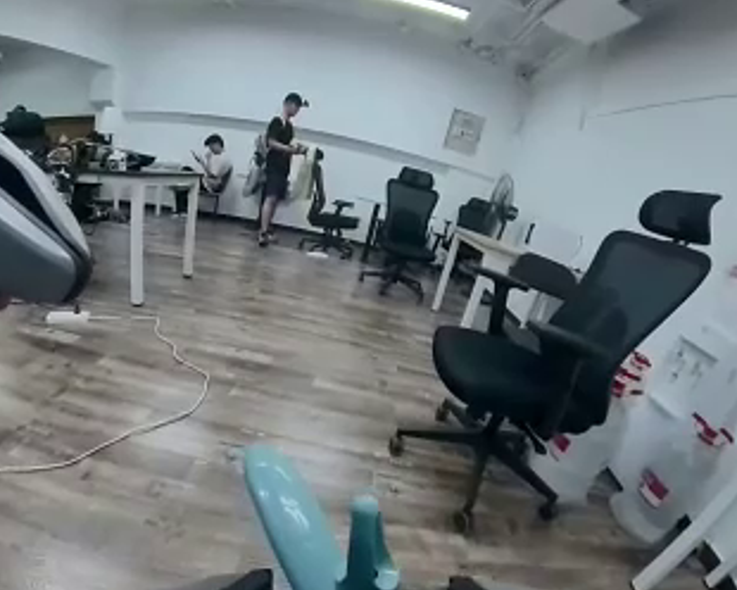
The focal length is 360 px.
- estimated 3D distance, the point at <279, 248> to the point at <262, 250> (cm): 35.0
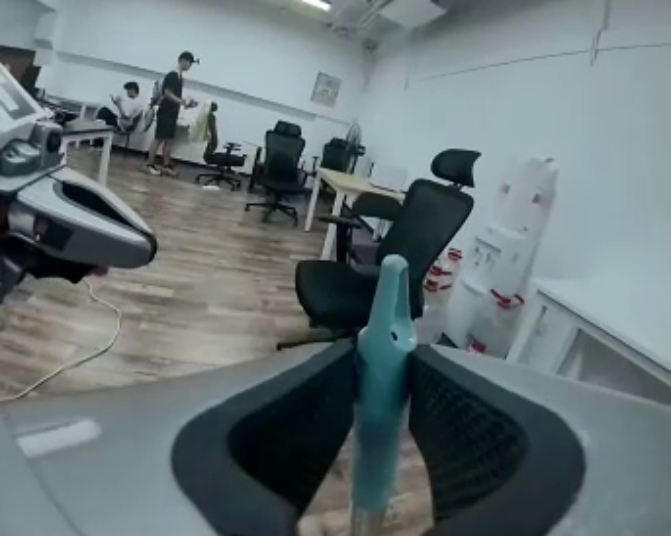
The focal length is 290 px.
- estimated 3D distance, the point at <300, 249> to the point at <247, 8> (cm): 416.4
